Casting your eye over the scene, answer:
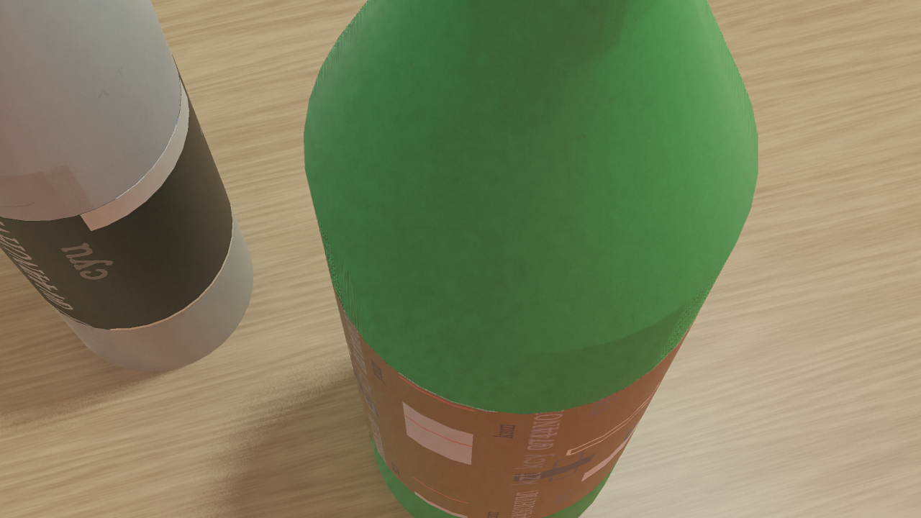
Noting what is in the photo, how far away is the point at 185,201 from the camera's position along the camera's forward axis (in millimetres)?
308

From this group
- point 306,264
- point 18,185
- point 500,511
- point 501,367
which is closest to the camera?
point 501,367

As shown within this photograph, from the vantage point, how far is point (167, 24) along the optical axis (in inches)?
17.01

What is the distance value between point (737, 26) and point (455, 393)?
0.26 m

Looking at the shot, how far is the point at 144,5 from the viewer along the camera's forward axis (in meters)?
0.27

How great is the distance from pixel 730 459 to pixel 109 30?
0.22m

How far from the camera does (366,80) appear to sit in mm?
179

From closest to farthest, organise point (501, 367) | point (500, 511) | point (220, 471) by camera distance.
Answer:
point (501, 367) → point (500, 511) → point (220, 471)

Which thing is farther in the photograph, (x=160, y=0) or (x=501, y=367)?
(x=160, y=0)

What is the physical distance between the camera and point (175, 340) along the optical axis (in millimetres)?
364

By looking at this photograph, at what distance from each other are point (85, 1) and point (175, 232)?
0.266 feet

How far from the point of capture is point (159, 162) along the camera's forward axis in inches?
11.22

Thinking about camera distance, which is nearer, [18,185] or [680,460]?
[18,185]

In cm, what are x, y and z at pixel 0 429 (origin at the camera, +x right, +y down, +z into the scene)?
(-14.0, 5.2, 37.7)

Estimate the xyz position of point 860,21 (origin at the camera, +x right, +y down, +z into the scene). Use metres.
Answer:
(0.141, -0.083, 0.434)

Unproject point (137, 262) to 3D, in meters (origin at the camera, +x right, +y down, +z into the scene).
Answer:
(-0.081, 0.001, 0.311)

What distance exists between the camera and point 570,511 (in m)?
0.34

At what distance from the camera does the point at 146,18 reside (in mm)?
266

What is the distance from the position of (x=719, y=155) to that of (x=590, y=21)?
4.5 cm

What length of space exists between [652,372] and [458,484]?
7.6 cm

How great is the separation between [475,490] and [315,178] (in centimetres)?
11.7

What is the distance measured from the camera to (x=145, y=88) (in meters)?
0.26
